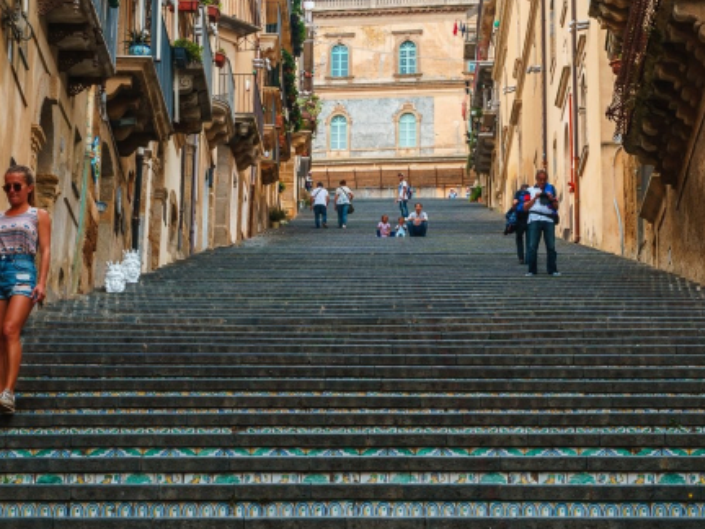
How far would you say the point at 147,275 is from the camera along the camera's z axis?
65.3ft

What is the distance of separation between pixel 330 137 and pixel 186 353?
6533 cm

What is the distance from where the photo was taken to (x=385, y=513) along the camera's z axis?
6924mm

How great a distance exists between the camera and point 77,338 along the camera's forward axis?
11.5m

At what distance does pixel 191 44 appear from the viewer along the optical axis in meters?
23.2

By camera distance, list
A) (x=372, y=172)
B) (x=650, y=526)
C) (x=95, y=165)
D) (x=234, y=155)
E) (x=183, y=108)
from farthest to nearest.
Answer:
(x=372, y=172)
(x=234, y=155)
(x=183, y=108)
(x=95, y=165)
(x=650, y=526)

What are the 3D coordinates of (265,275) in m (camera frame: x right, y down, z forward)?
(-1.16, 0.14, 19.32)

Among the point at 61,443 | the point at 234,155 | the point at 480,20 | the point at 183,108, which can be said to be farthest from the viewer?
the point at 480,20

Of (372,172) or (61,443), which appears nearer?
(61,443)

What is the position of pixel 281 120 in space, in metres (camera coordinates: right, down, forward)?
(-2.10, -4.28, 43.21)

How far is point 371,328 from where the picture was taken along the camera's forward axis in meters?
12.4

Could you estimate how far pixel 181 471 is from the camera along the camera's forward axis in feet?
24.6

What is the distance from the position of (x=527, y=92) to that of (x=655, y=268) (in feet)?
77.0

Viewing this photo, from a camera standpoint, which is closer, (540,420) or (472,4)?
(540,420)

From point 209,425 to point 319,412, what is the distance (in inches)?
25.5

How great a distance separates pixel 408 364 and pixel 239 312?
13.8ft

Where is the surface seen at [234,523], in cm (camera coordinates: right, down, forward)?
(-54, 117, 658)

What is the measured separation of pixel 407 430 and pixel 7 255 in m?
2.54

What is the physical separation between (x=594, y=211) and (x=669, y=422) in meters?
19.0

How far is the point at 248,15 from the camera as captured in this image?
39.8 meters

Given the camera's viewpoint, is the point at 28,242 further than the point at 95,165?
No

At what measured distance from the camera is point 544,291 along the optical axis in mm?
15957

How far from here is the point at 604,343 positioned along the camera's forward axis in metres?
11.3
